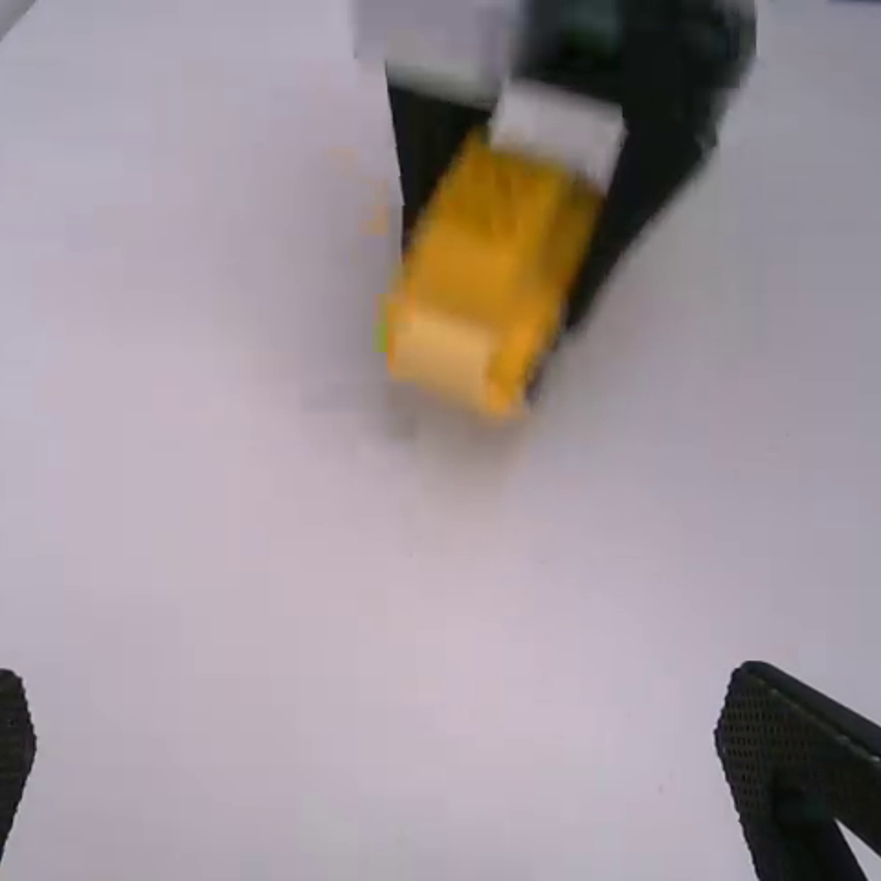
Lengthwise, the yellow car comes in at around 3 inches.
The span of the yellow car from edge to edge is 2 inches.
